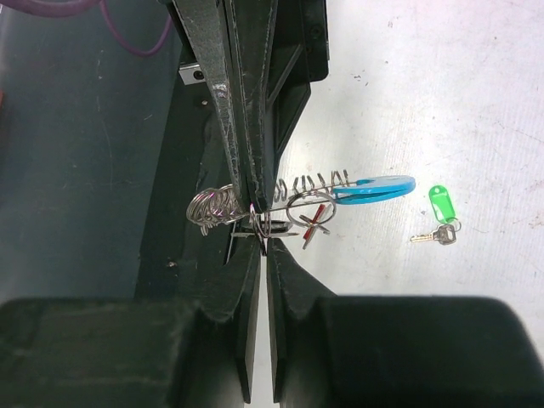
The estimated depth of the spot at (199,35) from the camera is 120 millimetres.
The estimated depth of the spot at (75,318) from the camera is 32 millimetres.
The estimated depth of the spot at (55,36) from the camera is 568 millimetres.
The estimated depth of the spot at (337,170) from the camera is 449 millimetres.
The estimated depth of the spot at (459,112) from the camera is 423 millimetres.
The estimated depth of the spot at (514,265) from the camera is 397 millimetres.
